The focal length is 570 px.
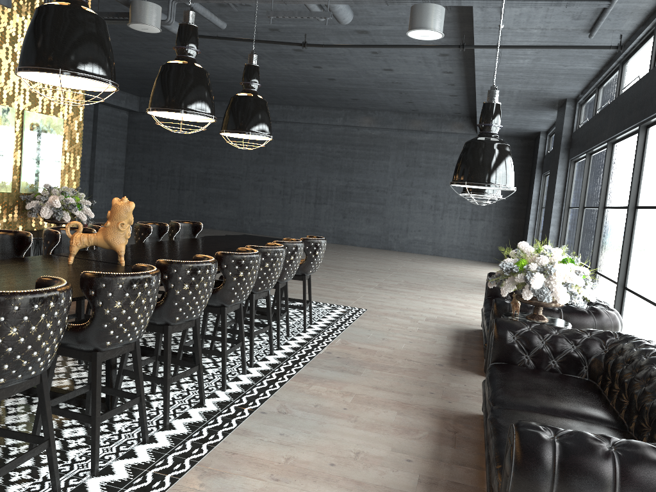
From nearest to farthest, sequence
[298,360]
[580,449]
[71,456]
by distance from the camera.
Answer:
1. [580,449]
2. [71,456]
3. [298,360]

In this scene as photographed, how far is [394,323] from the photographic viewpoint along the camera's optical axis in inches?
296

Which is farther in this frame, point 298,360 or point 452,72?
point 452,72

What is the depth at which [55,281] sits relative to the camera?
265 centimetres

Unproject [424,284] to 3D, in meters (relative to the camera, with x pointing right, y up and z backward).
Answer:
(1.92, -0.88, -11.29)

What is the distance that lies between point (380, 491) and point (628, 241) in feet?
14.4

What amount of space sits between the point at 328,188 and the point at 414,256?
3.74 meters

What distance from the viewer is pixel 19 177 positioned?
7435mm

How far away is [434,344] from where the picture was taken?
21.6 ft

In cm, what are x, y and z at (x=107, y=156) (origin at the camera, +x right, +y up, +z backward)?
(-755, 286, -1942)

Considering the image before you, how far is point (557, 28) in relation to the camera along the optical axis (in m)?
6.72

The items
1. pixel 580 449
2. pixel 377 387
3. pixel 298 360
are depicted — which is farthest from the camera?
pixel 298 360

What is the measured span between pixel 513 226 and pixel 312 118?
7123 millimetres

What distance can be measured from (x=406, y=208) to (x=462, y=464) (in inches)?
575

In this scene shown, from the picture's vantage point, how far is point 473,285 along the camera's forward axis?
1190cm

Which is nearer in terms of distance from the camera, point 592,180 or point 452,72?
point 592,180

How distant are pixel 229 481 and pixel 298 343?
9.70 ft

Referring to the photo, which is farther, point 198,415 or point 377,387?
point 377,387

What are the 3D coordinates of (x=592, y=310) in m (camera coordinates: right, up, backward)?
(2.42, -0.64, -5.21)

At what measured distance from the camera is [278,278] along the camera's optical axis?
18.9 feet

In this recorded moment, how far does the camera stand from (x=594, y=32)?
6.55 m

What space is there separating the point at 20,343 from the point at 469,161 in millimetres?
2485

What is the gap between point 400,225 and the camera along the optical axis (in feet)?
59.0
